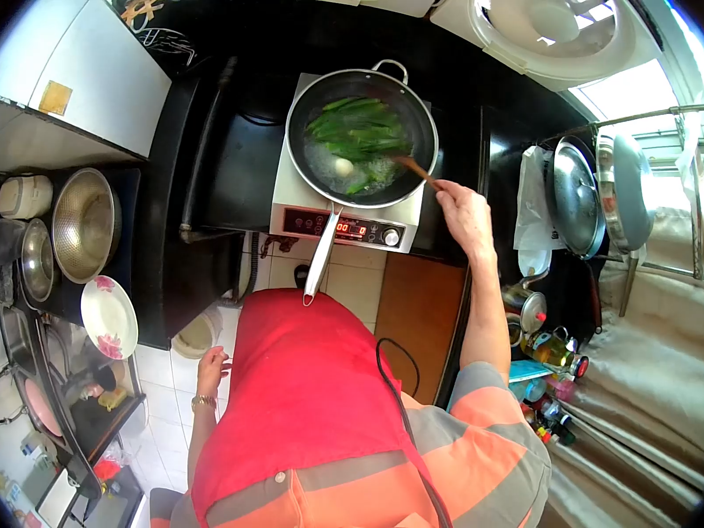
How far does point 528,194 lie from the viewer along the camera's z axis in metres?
0.62

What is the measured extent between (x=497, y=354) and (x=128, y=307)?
734mm

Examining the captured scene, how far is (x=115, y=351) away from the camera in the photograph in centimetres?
43.8

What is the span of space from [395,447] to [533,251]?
2.362 feet

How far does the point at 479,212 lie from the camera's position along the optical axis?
1.263 feet

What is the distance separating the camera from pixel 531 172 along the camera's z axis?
1.910 ft

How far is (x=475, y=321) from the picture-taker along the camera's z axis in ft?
1.31

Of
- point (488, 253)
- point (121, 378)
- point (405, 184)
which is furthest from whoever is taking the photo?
point (121, 378)

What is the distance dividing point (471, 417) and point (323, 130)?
0.61 meters

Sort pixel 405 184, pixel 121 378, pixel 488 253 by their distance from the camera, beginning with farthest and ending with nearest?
pixel 121 378, pixel 405 184, pixel 488 253

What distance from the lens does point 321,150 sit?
569mm

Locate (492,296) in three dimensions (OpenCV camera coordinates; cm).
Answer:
(21.7, 4.9, 37.5)

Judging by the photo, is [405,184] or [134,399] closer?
[405,184]

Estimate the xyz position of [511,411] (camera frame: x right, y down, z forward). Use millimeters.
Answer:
(180, 164, 233)

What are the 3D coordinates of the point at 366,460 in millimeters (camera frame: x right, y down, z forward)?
(12, 166, 185)

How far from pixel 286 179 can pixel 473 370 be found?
20.64 inches

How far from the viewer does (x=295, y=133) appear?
1.774ft

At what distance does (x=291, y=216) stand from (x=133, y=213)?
382 mm

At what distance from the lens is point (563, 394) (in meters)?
0.57

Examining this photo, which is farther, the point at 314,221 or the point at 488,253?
the point at 314,221

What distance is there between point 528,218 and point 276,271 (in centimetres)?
116.6

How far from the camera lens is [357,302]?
56.99 inches
